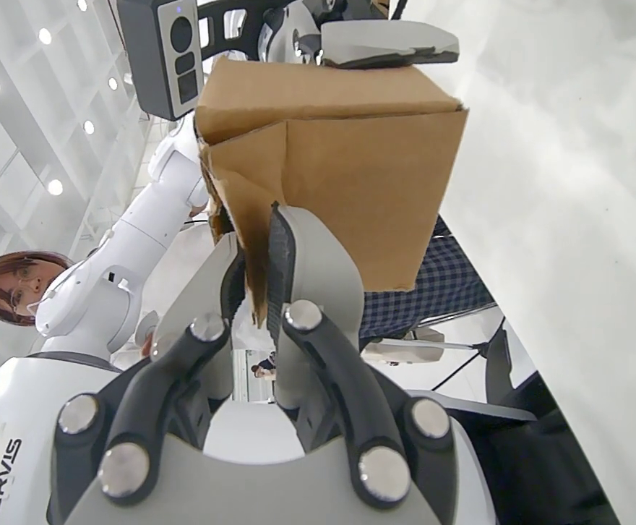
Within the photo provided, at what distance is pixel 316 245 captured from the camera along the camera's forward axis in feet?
0.336

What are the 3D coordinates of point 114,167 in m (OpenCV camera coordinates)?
(-3.560, -1.642, 5.446)

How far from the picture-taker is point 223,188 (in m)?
0.111

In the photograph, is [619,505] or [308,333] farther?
[619,505]

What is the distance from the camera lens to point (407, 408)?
0.247 feet

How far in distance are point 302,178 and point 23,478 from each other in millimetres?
363

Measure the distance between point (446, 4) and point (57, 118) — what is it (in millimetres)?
5890

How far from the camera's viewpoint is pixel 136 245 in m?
0.472

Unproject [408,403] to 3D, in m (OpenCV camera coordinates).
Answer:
(0.019, 0.029, 0.076)

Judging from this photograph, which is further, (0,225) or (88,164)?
(88,164)

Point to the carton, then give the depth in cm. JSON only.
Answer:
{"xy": [352, 176], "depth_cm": 13.1}

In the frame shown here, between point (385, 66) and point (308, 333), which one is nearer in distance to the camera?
point (308, 333)

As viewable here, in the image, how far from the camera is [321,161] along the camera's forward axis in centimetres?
12.5

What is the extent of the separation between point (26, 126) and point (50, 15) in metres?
1.935

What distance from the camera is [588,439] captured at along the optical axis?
296 mm

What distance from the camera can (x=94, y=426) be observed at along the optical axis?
0.065 meters

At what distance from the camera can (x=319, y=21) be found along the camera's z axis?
17.9 cm

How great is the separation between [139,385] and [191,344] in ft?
0.047
